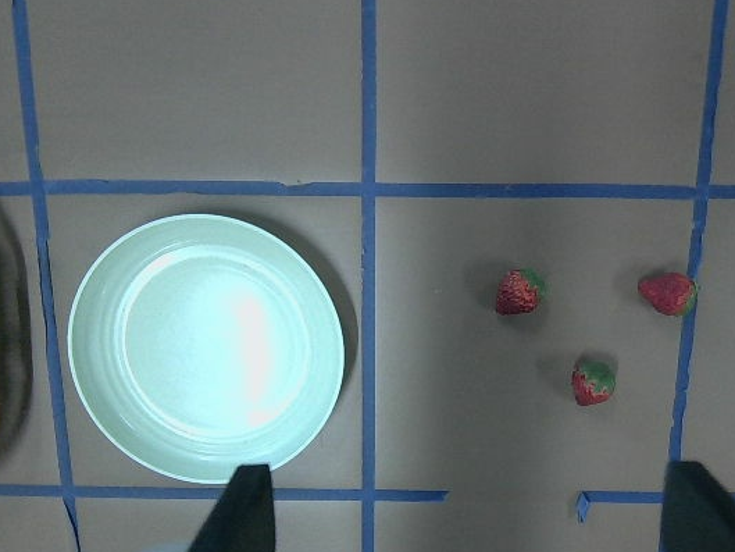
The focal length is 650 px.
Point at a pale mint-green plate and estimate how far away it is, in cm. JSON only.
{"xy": [206, 339], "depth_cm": 48.4}
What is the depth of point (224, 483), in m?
0.497
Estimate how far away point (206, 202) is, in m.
0.467
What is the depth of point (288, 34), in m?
0.443
